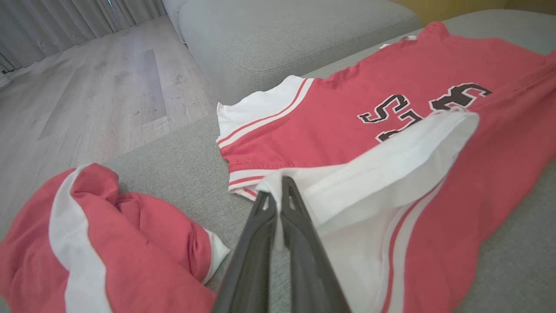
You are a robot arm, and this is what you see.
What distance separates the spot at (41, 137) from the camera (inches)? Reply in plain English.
Along the camera's viewing axis, the spot at (41, 137) is 43.6 inches out.
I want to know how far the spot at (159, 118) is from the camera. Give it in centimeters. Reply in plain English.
Along the camera's viewing axis, the spot at (159, 118) is 103.5 centimeters out.
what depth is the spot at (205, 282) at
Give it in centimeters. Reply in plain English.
Seen from the camera, the spot at (205, 282) lies at a depth of 14.6 centimeters.
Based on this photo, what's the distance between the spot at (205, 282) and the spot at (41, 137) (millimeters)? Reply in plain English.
The distance from the spot at (205, 282) to the spot at (41, 137) is 1606 millimeters.
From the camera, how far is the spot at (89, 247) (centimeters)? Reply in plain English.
Along the camera's viewing axis, the spot at (89, 247) is 13.8 centimeters out.
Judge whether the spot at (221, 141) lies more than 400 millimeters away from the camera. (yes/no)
No.
